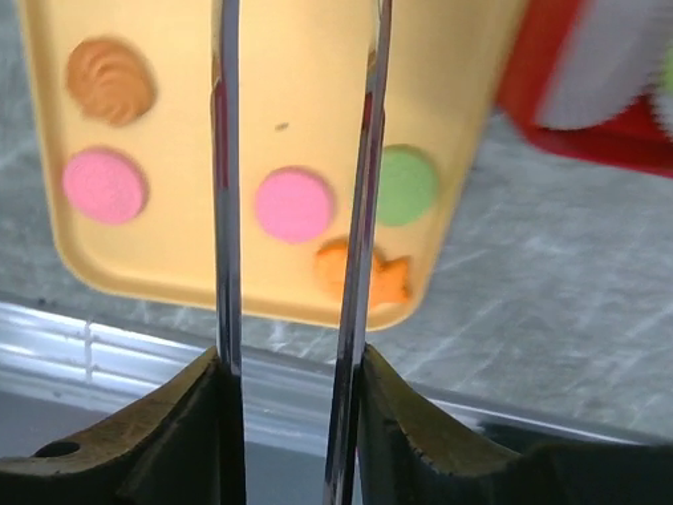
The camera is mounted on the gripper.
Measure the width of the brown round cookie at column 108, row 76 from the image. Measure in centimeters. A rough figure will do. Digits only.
4

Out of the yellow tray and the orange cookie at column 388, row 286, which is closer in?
yellow tray

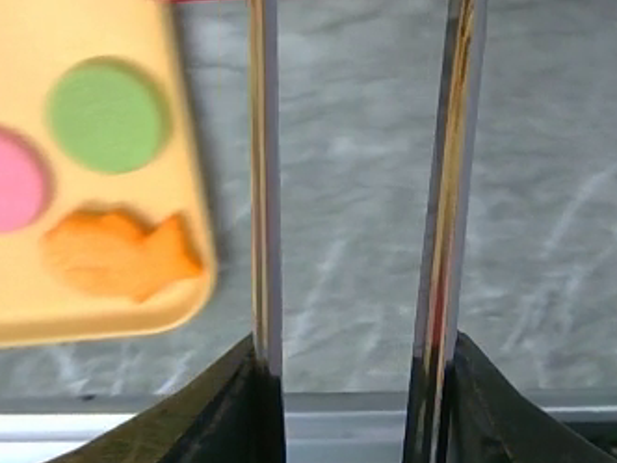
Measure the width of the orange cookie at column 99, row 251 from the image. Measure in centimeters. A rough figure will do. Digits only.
4

